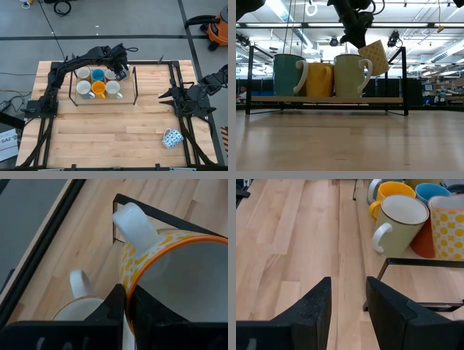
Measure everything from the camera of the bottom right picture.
Relative to my gripper, is the yellow-and-white patterned mug located at x=463, y=227 on the left or the right? Reply in plain English.

Horizontally, the yellow-and-white patterned mug located at x=463, y=227 is offset from the gripper to the right.

The yellow-and-white patterned mug located at x=463, y=227 — depth? Reply in plain English.

Looking through the camera, the yellow-and-white patterned mug located at x=463, y=227 is about 10.4 in away.

